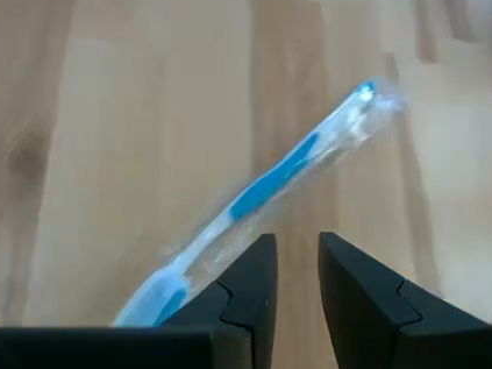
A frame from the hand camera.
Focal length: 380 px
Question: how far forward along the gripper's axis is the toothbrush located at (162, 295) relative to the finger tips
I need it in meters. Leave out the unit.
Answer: 0.025

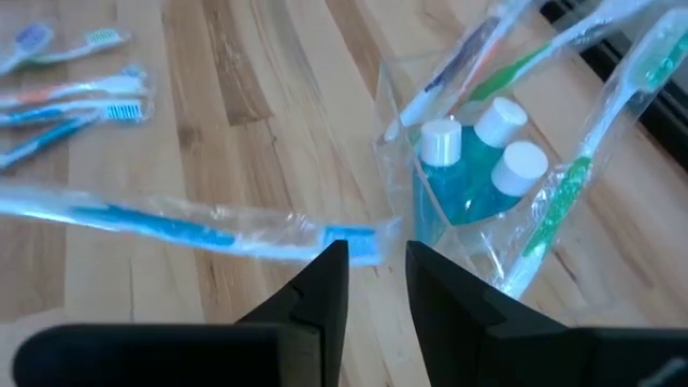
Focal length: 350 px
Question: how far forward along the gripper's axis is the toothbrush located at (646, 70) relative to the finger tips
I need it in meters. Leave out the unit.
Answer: 0.055

